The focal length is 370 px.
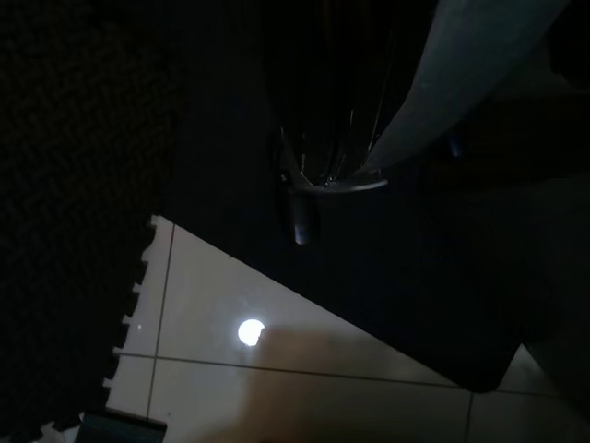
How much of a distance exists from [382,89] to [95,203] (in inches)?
19.79

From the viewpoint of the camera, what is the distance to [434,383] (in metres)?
0.659

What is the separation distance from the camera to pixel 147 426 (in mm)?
593

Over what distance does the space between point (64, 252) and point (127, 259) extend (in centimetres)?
8.6

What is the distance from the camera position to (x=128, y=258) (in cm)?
54.1

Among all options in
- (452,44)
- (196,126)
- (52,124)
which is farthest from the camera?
(196,126)

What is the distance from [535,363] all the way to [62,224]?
84.1 cm

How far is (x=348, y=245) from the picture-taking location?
0.628m

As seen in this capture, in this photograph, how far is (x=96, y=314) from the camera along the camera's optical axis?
1.733 feet

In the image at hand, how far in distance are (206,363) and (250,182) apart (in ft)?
1.012

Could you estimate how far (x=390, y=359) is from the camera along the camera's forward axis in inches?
25.31

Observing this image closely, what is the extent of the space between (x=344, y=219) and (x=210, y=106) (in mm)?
288

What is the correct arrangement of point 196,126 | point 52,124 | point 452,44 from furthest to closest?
point 196,126 > point 52,124 > point 452,44

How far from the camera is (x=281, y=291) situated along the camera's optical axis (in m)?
0.618

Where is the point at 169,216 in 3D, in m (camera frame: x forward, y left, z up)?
(0.590, 0.201, 0.019)

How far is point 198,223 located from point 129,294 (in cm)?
15.5

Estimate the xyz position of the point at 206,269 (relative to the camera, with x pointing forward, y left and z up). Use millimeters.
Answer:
(602, 143, -67)

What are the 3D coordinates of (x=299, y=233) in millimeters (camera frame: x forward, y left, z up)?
(615, -8, -10)

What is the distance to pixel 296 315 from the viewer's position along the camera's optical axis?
62.1cm

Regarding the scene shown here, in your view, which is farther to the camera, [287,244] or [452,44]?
[287,244]

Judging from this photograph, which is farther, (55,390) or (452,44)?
(55,390)

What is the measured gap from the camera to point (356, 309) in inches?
24.91

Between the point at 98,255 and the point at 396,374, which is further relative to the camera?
the point at 396,374
